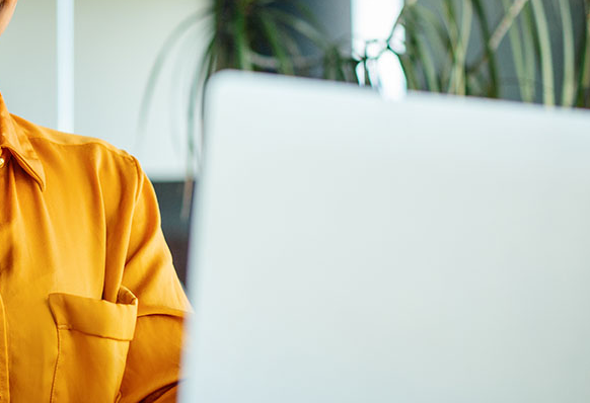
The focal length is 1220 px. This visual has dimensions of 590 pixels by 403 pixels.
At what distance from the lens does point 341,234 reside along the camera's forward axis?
2.52 feet

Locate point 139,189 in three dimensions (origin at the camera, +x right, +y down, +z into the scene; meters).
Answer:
(-0.23, -0.02, 1.78)

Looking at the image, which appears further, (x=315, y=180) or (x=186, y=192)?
(x=186, y=192)

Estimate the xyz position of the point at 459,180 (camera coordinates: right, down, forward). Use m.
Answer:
(0.11, -0.01, 0.80)

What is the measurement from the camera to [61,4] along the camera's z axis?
3.85m

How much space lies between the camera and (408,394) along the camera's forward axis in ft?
2.60

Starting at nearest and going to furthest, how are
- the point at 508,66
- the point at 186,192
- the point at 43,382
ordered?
the point at 43,382 < the point at 186,192 < the point at 508,66

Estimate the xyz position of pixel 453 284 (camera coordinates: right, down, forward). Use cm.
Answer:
(10, 5, 80)

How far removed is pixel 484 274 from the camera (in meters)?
0.81

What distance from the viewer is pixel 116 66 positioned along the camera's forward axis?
461 cm

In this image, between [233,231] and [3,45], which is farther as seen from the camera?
[3,45]

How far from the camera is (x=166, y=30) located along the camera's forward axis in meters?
4.80

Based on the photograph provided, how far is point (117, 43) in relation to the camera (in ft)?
15.1

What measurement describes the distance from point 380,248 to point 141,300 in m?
0.96

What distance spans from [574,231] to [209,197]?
26 cm

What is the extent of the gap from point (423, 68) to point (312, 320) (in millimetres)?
1667

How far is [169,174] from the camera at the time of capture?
462 centimetres

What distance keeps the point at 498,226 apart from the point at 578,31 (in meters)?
2.95

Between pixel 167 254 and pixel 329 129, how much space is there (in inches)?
40.8

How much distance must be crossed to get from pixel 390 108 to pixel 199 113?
289 centimetres

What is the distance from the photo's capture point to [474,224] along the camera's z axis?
2.64 feet

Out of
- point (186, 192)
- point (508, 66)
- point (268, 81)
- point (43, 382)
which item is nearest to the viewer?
point (268, 81)
